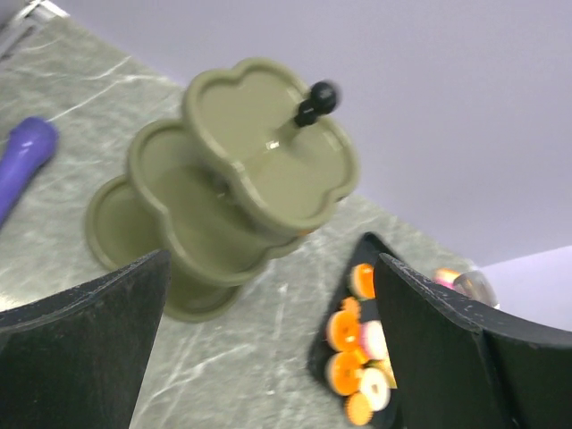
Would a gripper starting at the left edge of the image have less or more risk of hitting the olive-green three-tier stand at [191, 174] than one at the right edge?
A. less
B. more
B

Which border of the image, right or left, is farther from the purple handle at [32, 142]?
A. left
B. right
B

